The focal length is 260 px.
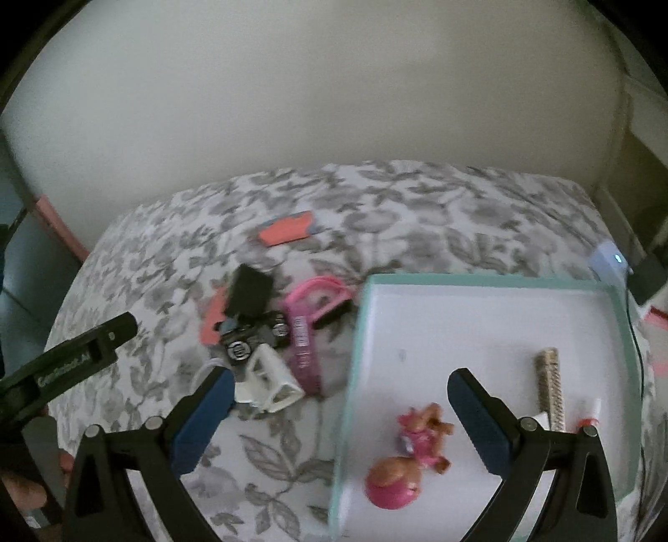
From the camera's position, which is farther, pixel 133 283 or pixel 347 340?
pixel 133 283

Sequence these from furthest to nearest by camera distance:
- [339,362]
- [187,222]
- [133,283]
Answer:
[187,222]
[133,283]
[339,362]

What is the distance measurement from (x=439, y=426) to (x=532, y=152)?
481 mm

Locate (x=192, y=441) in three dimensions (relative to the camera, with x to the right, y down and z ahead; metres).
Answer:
(-0.049, 0.050, 0.066)

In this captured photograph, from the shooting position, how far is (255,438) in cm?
19.6

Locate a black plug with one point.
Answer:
(646,277)

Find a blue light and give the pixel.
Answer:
(609,260)

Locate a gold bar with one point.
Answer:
(550, 390)

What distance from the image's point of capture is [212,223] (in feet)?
1.280

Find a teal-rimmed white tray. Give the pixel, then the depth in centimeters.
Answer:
(479,282), 21.2 centimeters

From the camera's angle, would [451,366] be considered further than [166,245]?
No

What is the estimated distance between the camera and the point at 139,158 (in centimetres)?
46.9

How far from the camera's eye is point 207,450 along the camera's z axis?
193 millimetres

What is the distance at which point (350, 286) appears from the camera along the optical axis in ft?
0.867

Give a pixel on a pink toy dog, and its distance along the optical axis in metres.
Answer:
(415, 452), 0.145 metres

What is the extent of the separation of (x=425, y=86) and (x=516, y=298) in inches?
13.64

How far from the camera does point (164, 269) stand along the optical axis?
0.355m

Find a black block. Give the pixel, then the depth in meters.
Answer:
(250, 295), 0.246 meters

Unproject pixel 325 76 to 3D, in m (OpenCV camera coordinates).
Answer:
(-0.022, -0.358, 0.308)

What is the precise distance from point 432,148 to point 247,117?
0.350 m

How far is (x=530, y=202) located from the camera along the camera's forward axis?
284 mm

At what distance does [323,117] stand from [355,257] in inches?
11.42

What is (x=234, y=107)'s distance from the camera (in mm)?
368
